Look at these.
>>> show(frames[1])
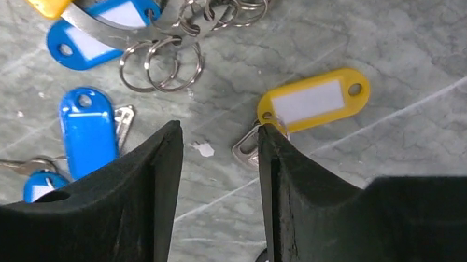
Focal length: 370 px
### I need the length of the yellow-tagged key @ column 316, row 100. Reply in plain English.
I'd put the yellow-tagged key @ column 316, row 100 at 50 mm.

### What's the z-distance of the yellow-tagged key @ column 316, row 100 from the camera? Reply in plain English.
About 156 mm from the camera.

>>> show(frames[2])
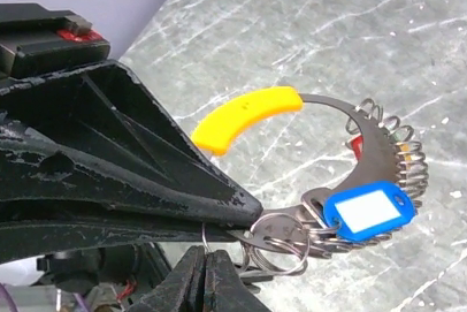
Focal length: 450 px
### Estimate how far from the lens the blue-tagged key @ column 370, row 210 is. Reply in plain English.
About 183 mm from the camera.

